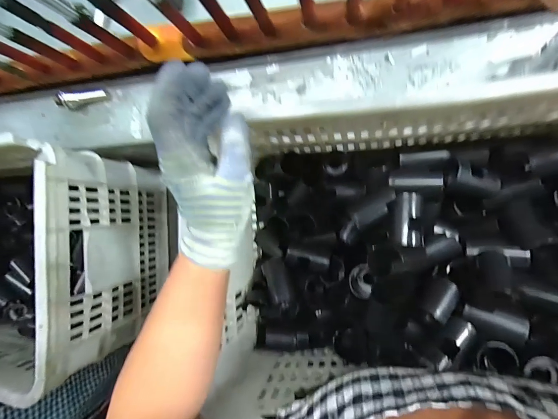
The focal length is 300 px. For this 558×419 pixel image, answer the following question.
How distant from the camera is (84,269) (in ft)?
1.450

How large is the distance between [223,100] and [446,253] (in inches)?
13.00

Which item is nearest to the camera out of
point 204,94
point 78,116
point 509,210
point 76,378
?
point 204,94

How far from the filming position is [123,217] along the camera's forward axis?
1.761 feet

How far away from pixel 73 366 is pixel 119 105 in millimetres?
391

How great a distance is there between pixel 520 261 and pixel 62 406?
706mm

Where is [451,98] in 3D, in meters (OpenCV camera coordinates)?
(0.210, -0.135, 0.370)

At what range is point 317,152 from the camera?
0.463m

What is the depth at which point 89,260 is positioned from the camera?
1.490 feet

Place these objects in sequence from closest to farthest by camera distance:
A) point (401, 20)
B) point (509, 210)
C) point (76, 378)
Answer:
point (401, 20)
point (509, 210)
point (76, 378)

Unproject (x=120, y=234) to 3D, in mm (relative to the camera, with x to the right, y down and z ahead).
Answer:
(-272, 44, 521)

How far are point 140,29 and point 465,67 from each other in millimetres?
404

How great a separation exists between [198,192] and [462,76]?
0.343 meters

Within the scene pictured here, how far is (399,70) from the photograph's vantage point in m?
0.377

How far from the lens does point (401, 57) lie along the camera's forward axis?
1.233ft

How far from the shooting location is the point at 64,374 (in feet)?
1.330

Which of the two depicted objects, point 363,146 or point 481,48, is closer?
point 481,48

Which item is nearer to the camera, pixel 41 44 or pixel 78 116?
pixel 41 44

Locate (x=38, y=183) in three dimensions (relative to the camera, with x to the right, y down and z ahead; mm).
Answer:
(-295, -32, 373)

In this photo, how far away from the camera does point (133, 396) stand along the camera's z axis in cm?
27.5

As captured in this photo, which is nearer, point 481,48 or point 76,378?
point 481,48

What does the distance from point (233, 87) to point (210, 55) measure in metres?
0.052

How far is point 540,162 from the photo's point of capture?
35.8 cm
